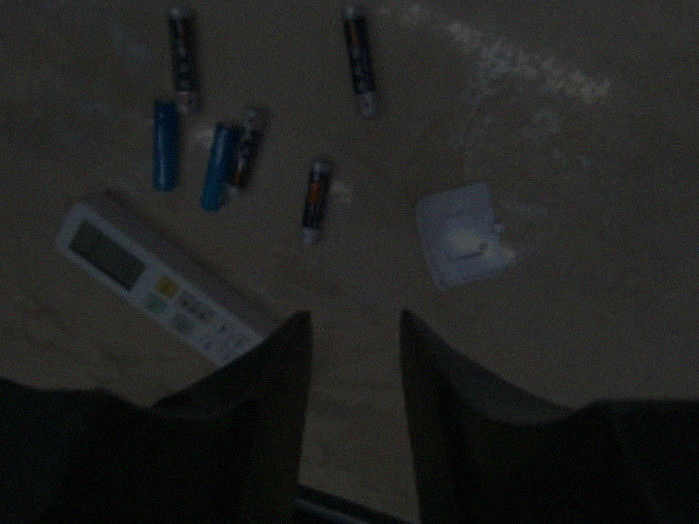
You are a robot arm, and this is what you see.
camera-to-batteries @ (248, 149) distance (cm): 19.8
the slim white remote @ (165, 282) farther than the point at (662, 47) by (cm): 5.2
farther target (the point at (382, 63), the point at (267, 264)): point at (267, 264)
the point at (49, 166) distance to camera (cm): 22.3
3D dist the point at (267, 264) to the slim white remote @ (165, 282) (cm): 5.2
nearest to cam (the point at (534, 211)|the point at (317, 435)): point at (534, 211)
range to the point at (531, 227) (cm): 20.6
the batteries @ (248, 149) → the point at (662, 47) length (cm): 17.7
